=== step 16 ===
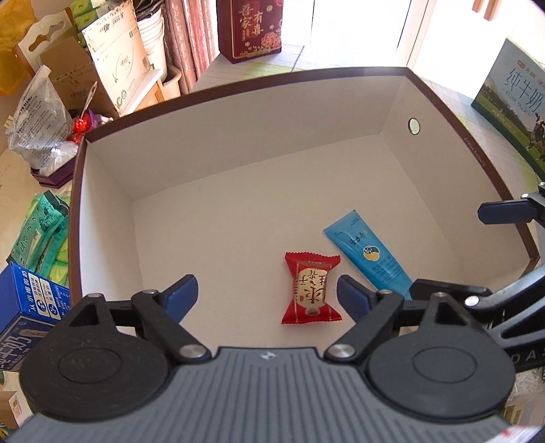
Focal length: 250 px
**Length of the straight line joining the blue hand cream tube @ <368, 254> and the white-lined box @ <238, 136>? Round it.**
0.17 m

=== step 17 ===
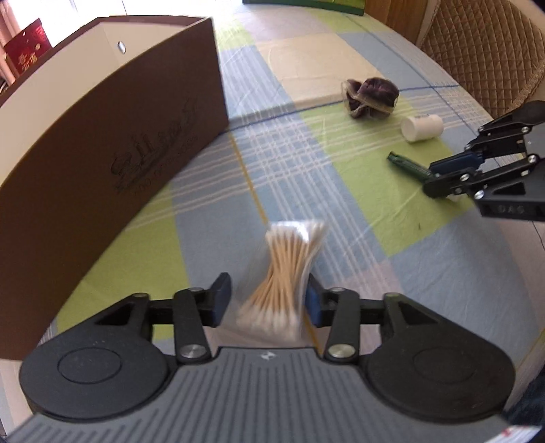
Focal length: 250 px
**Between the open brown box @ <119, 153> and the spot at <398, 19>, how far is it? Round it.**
0.96 m

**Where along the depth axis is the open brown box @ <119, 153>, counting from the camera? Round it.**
0.15 m

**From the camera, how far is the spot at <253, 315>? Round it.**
0.14 m

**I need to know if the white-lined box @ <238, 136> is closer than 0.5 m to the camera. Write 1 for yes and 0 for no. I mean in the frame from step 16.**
1

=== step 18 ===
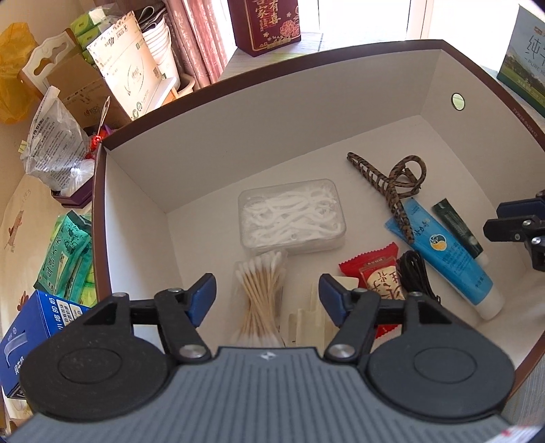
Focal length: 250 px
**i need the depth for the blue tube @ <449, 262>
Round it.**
0.18 m

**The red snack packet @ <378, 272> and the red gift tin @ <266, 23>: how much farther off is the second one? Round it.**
0.15 m

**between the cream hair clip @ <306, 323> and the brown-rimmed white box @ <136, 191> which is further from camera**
The brown-rimmed white box

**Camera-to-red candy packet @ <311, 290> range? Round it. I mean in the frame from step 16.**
0.20 m

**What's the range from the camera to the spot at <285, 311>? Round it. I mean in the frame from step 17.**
0.13 m

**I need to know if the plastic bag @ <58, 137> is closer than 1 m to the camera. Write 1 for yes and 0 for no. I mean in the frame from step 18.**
1

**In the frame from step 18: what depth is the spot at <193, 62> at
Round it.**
1.19 m

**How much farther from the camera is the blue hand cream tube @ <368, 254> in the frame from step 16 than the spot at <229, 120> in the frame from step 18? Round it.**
0.05 m

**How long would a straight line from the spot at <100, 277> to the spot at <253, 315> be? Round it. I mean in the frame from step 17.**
0.14 m

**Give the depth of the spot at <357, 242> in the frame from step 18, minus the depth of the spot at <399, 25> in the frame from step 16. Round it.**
-0.80 m

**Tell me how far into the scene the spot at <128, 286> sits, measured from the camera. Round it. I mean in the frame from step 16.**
0.20 m

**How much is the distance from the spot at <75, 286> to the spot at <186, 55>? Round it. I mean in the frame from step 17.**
0.21 m

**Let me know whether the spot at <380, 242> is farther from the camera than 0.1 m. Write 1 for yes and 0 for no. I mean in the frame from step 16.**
1

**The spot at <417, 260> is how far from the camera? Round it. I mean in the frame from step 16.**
0.24 m

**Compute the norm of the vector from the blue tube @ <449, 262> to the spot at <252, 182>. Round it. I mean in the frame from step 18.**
0.20 m

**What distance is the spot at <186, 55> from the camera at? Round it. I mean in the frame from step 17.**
0.15 m

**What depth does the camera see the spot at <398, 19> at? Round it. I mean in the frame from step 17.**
0.60 m

